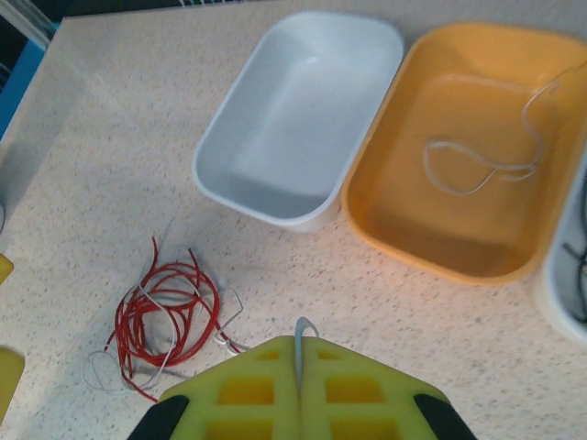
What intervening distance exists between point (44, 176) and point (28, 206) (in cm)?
4.8

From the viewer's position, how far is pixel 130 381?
1.223 ft

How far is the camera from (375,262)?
354 mm

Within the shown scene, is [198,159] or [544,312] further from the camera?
[198,159]

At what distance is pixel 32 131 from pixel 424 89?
58.2 centimetres

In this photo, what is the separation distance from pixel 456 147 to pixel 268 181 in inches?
8.06

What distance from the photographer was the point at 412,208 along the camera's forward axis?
0.36m

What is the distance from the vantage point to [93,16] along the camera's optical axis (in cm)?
62.6

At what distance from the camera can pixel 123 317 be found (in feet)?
1.28

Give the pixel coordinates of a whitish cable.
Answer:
(300, 328)

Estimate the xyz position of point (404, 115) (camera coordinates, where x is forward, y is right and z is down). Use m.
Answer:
(0.380, 0.116, -0.115)

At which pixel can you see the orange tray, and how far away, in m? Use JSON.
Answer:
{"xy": [404, 234], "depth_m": 0.352}

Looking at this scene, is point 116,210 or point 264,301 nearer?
point 264,301

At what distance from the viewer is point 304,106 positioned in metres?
0.44

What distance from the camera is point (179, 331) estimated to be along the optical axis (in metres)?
0.38

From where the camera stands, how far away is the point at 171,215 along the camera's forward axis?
43.6 centimetres

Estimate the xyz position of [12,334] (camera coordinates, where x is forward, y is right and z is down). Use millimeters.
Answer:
(437, -347, 136)

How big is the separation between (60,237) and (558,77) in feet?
1.95

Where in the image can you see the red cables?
[166, 307]

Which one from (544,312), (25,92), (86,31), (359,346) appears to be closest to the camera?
(544,312)
